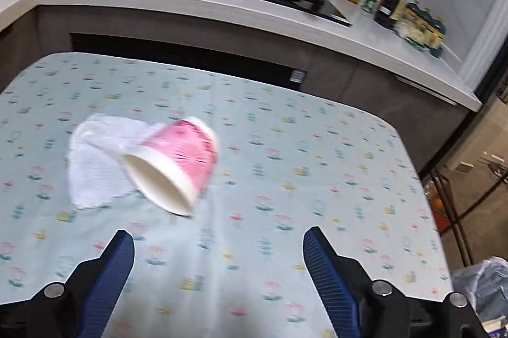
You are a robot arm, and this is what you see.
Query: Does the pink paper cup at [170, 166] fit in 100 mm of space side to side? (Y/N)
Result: Y.
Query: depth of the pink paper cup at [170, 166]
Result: 25.2 cm.
